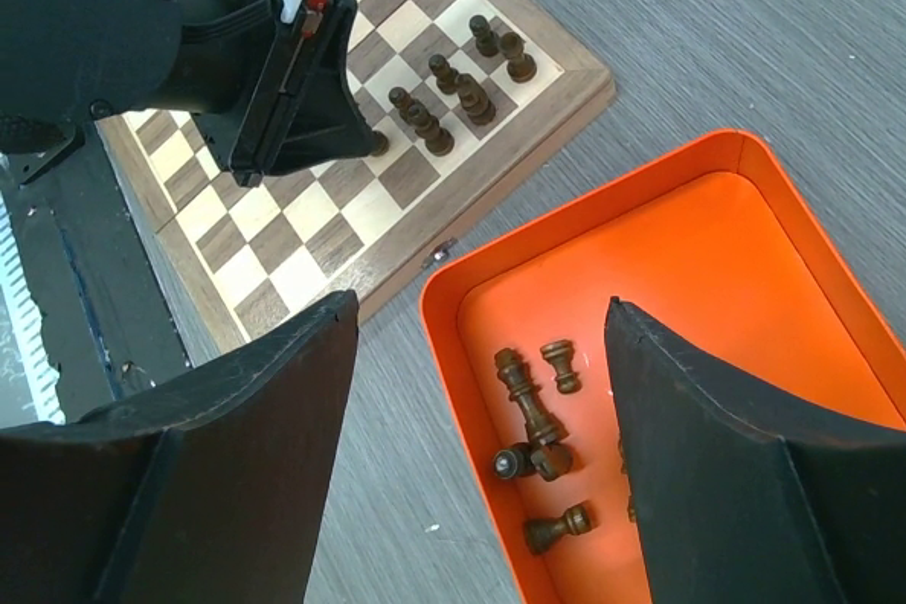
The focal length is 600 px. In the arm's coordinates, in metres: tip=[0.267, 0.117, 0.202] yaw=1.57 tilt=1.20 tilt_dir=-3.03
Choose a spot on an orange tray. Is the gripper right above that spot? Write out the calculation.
Orange tray: pixel (706, 238)
Where the gripper would land: (582, 374)
Gap right in the image ~ 0.069 m
Gap up in the image ~ 0.070 m
Image right, in the arm's axes = (cos(yaw), sin(yaw)) = (cos(1.57), sin(1.57)) = (0.001, 1.000)
Image up, in the arm's axes = (-sin(yaw), cos(yaw)) = (-1.000, 0.001)
Move = gap right * image right + gap up * image up = 0.069 * (0.001, 1.000) + 0.070 * (-1.000, 0.001) = (-0.070, 0.069) m
Target = tip + move = (0.267, 0.117) + (-0.070, 0.069) = (0.197, 0.186) m
Distance to move = sqrt((-0.070)**2 + 0.069**2) = 0.098 m
Lined up (within 0.02 m)? 0.098 >= 0.02, so no
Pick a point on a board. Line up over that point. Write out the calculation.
Board: pixel (351, 223)
Where the gripper would land: (582, 374)
Gap right in the image ~ -0.133 m
Gap up in the image ~ 0.090 m
Image right, in the arm's axes = (cos(yaw), sin(yaw)) = (cos(1.57), sin(1.57)) = (0.001, 1.000)
Image up, in the arm's axes = (-sin(yaw), cos(yaw)) = (-1.000, 0.001)
Move = gap right * image right + gap up * image up = -0.133 * (0.001, 1.000) + 0.090 * (-1.000, 0.001) = (-0.090, -0.133) m
Target = tip + move = (0.267, 0.117) + (-0.090, -0.133) = (0.177, -0.016) m
Distance to move = sqrt((-0.090)**2 + (-0.133)**2) = 0.161 m
Already lined up (within 0.02 m)? 0.161 >= 0.02, so no
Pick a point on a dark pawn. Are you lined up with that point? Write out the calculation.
Dark pawn: pixel (520, 66)
Where the gripper would land: (582, 374)
Gap right in the image ~ -0.024 m
Gap up in the image ~ 0.171 m
Image right, in the arm's axes = (cos(yaw), sin(yaw)) = (cos(1.57), sin(1.57)) = (0.001, 1.000)
Image up, in the arm's axes = (-sin(yaw), cos(yaw)) = (-1.000, 0.001)
Move = gap right * image right + gap up * image up = -0.024 * (0.001, 1.000) + 0.171 * (-1.000, 0.001) = (-0.171, -0.024) m
Target = tip + move = (0.267, 0.117) + (-0.171, -0.024) = (0.096, 0.093) m
Distance to move = sqrt((-0.171)**2 + (-0.024)**2) = 0.173 m
Lined up (within 0.02 m)? 0.173 >= 0.02, so no
